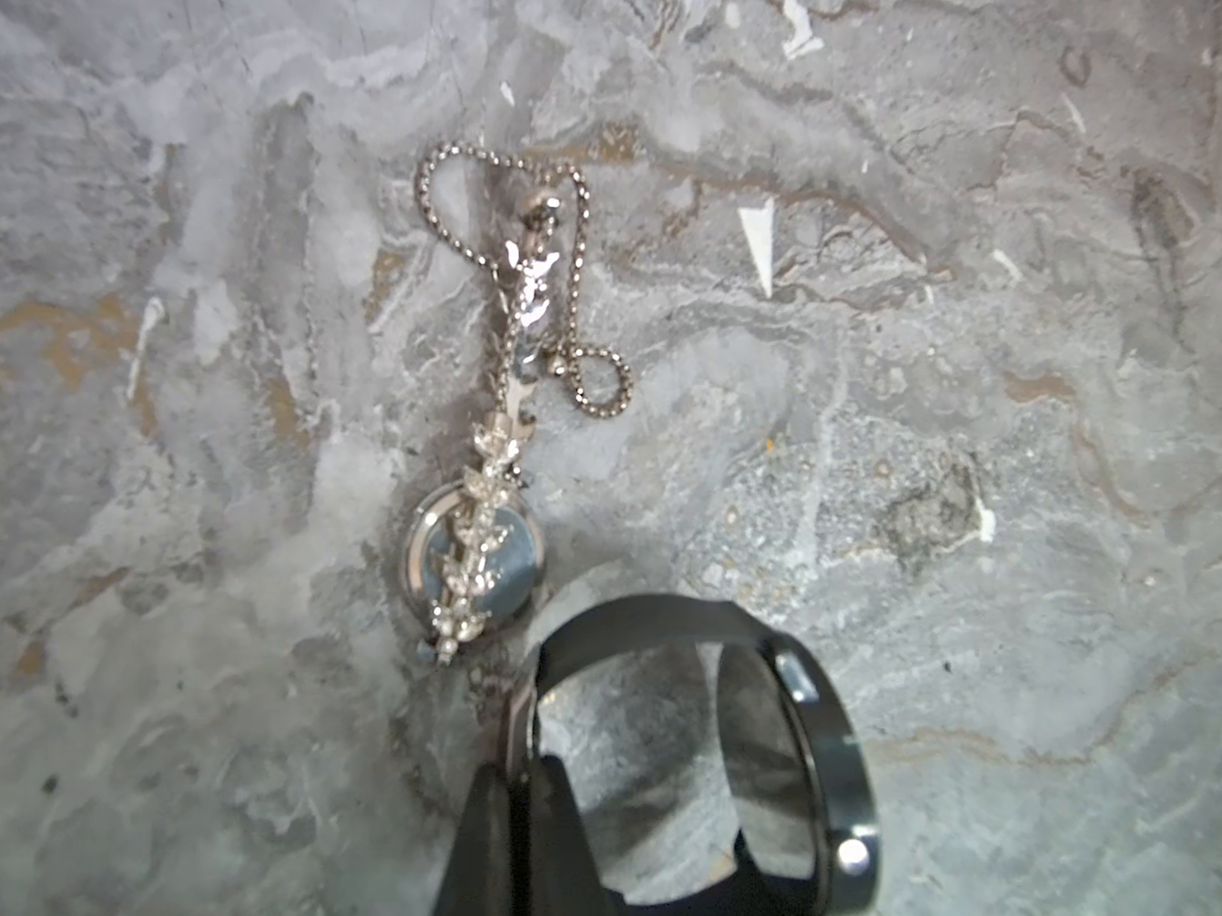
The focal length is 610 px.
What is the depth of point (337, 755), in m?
0.099
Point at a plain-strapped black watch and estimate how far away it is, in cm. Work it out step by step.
Pixel: (807, 848)
Edge pixels: (473, 784), (869, 784)
Size in pixels = 869 - 473 = 396 px
Physical size ~ 5.8 cm
Depth = focal length * physical size / size in pixels = 610 * 5.8 / 396 = 8.9 cm
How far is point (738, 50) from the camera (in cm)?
13.2
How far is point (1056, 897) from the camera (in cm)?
16.0
